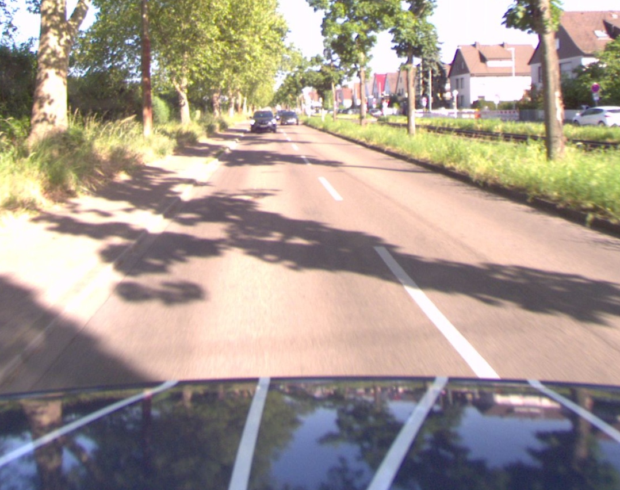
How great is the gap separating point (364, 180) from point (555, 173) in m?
4.11

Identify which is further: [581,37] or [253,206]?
[581,37]

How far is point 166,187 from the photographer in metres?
11.1

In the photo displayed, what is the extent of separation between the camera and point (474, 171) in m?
10.8

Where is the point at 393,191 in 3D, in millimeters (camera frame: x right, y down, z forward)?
(1638, -1118, 10815)

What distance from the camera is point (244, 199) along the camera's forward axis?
395 inches

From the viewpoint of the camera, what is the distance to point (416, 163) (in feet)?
47.6

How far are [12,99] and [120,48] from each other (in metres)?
9.33

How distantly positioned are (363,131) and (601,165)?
1627 cm

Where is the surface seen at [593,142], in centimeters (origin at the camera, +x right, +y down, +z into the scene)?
(1135, -420, 2183)

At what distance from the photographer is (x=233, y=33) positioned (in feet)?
87.0

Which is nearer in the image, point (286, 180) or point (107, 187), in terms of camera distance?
point (107, 187)

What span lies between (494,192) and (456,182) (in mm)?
1789

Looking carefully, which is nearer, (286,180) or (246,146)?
(286,180)

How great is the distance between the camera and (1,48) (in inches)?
673

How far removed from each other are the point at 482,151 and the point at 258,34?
19.0m

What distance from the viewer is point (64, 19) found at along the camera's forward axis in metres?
10.2

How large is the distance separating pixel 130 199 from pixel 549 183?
7074 millimetres

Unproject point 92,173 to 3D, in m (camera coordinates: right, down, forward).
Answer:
(-3.94, -1.24, 9.09)

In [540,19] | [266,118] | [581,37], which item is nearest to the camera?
[540,19]

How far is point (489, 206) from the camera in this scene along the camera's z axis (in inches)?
360

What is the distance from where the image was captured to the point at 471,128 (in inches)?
1354

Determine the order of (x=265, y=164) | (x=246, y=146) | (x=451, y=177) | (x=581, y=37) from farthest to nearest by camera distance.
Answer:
(x=581, y=37) > (x=246, y=146) > (x=265, y=164) > (x=451, y=177)
